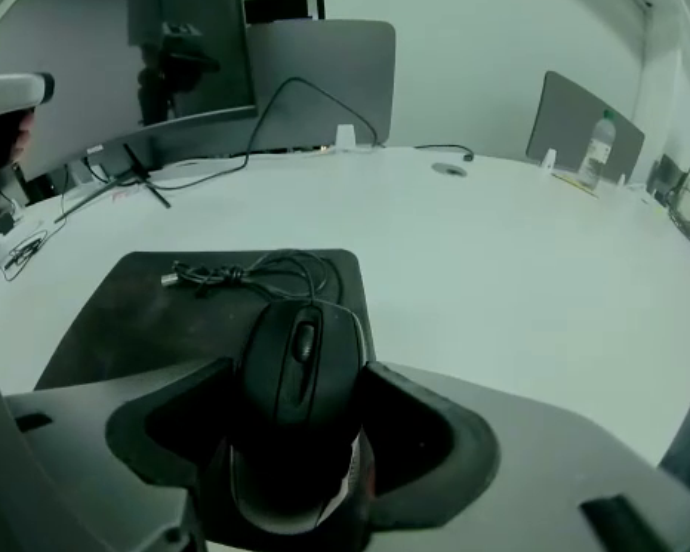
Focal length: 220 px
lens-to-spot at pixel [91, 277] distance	168 mm
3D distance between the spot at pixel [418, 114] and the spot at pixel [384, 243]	508 mm
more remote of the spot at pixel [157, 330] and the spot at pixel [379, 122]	the spot at pixel [379, 122]
